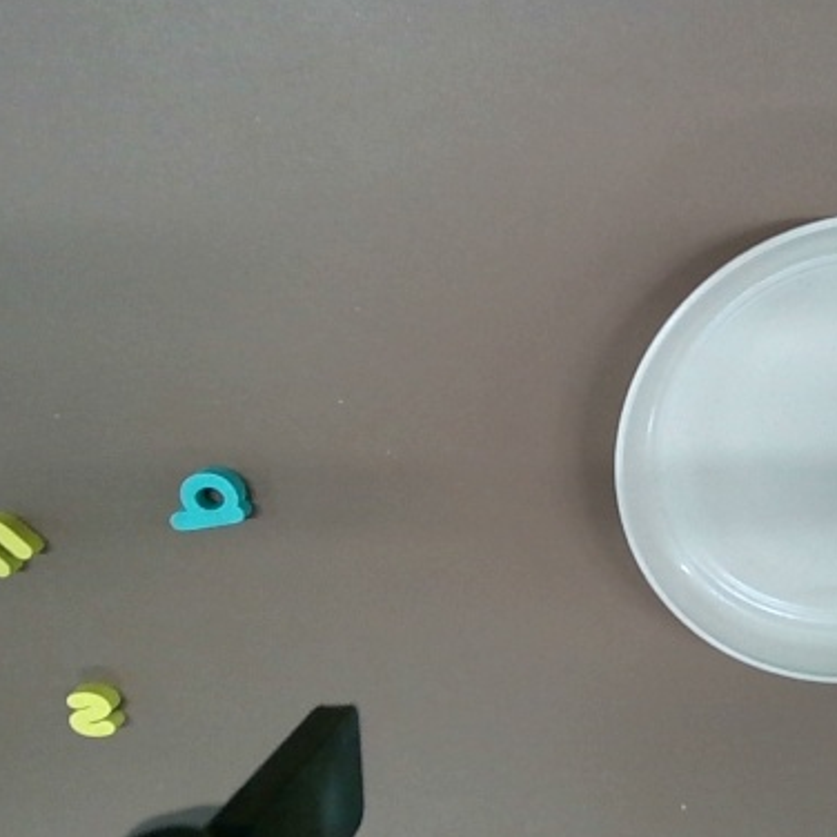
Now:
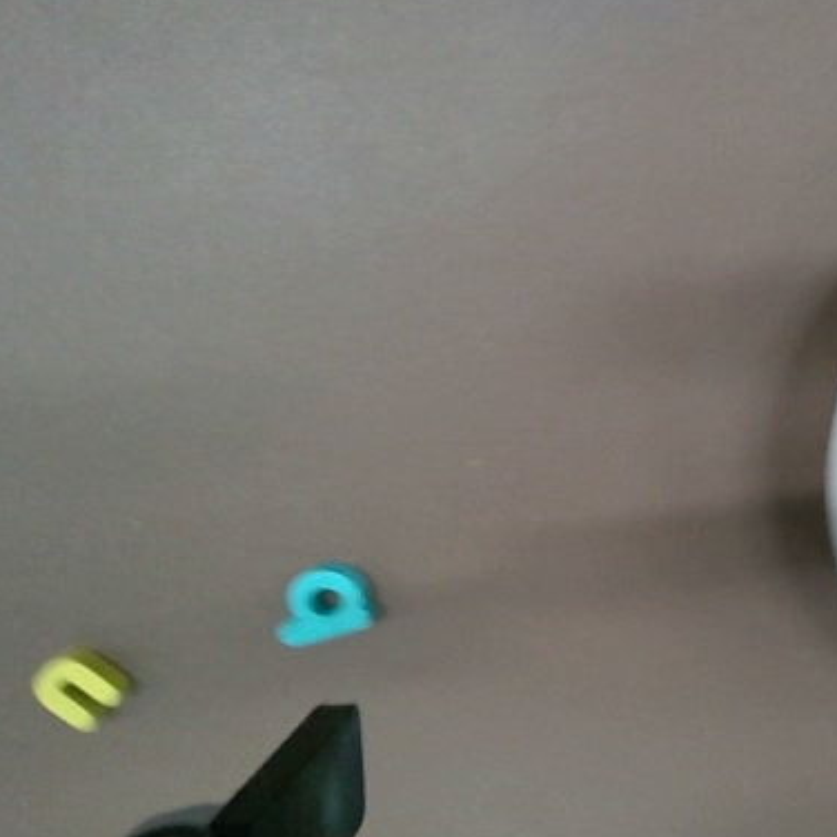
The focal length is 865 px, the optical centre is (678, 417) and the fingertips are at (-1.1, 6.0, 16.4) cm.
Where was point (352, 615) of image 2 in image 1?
[231, 511]
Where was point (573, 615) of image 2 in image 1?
[415, 535]
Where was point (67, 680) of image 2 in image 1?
out of view
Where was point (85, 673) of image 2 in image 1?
[6, 532]
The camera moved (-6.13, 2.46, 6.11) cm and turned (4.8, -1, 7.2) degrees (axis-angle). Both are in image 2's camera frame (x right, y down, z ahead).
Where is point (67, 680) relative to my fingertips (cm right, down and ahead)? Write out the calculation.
Same point in image 1: out of view, so can't triangulate
Depth ≈ 29.5 cm
Right of the camera ≈ -21.1 cm
Down from the camera ≈ 9.1 cm
Offset = (right, down, depth) - fingertips = (-21.1, 9.1, 29.5) - (-1.1, 6.0, 16.4) = (-20.0, 3.1, 13.1) cm
Between the fingers? no
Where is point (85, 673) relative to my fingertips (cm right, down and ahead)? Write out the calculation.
Same point in image 1: (6, 532)
Lens distortion: too large to triangulate
Depth ≈ 29.5 cm
Right of the camera ≈ -20.5 cm
Down from the camera ≈ 8.9 cm
Offset = (right, down, depth) - fingertips = (-20.5, 8.9, 29.5) - (-1.1, 6.0, 16.4) = (-19.4, 2.9, 13.1) cm
Between the fingers? no
